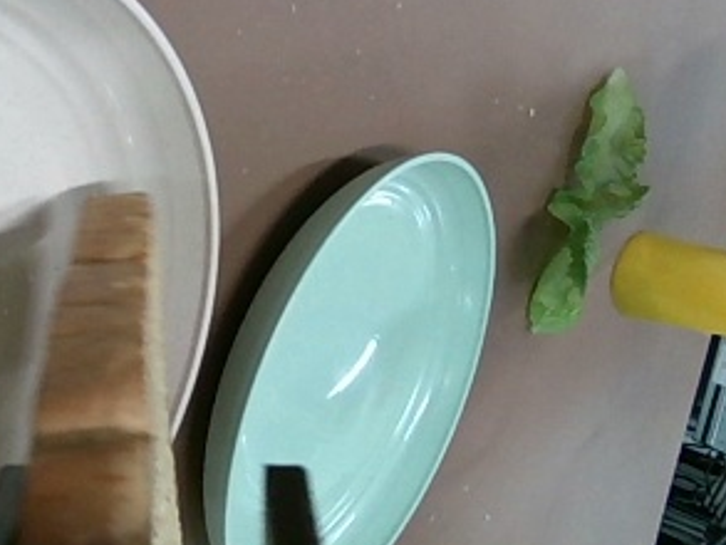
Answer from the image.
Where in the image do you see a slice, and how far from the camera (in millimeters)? (100, 504), 136 mm
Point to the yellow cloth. yellow cloth not visible
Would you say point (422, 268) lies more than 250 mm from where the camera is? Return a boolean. true
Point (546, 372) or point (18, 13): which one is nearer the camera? point (18, 13)
